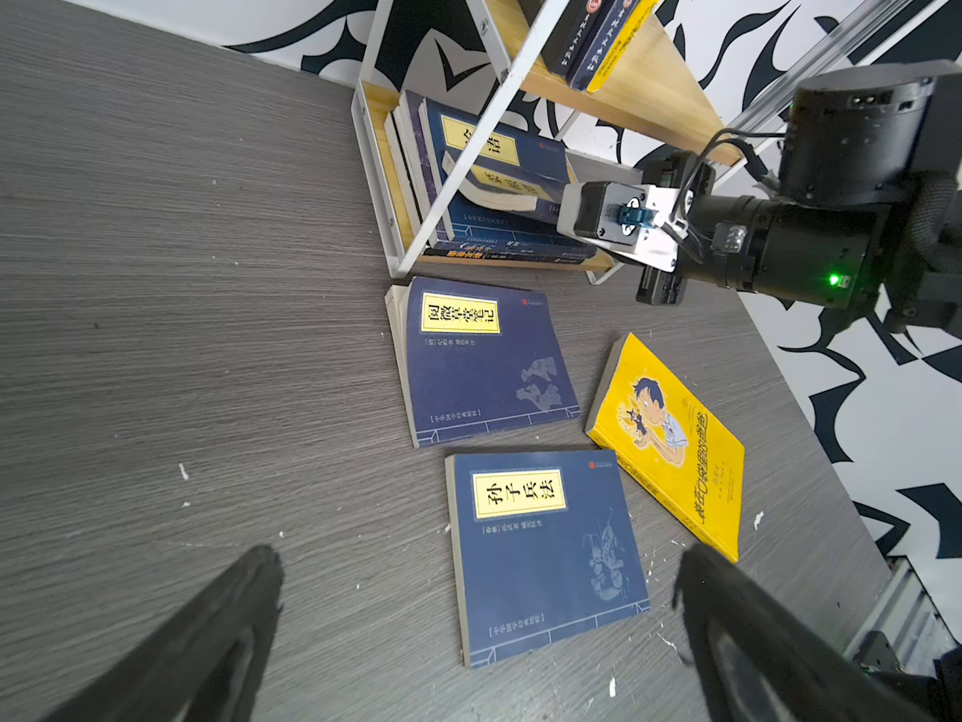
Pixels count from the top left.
### To keep a napkin apart from the yellow book @ [650, 420], which side of the photo, right or left, should it be placed on?
Left

### To place a caption next to the yellow book @ [650, 420] outside the gap between the yellow book @ [650, 420] and the gripper, should it sit to the left or right of the yellow book @ [650, 420]?
Right

